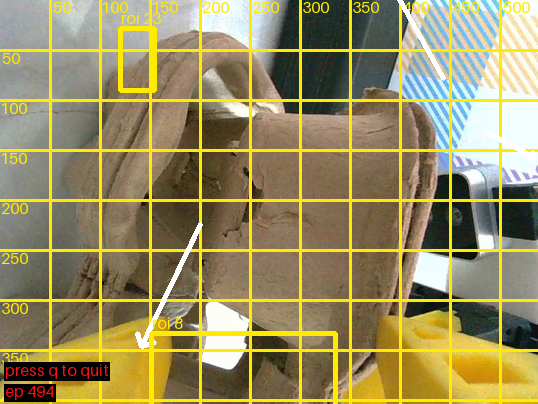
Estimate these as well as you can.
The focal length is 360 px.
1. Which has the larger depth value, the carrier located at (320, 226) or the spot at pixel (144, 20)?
Of the carrier located at (320, 226) and the spot at pixel (144, 20), the camera is farther from the spot at pixel (144, 20).
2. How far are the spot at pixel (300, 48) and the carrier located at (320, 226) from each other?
The actual distance between the spot at pixel (300, 48) and the carrier located at (320, 226) is close to 8.2 in.
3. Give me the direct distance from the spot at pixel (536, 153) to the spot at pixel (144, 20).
The vector from the spot at pixel (536, 153) to the spot at pixel (144, 20) has a length of 17.8 in.
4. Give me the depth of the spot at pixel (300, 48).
In this image, the depth of the spot at pixel (300, 48) is roughly 10.7 in.
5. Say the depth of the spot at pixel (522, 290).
The spot at pixel (522, 290) has a depth from the camera of 6.2 in.
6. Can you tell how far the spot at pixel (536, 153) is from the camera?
From the viewpoint of this photo, the spot at pixel (536, 153) is 16.4 in away.
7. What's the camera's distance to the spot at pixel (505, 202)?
The distance from the camera to the spot at pixel (505, 202) is 6.0 in.
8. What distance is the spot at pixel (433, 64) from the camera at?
The distance between the lens and the spot at pixel (433, 64) is 17.9 in.
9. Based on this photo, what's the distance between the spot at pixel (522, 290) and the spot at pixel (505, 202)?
The distance of the spot at pixel (522, 290) from the spot at pixel (505, 202) is about 1.6 in.
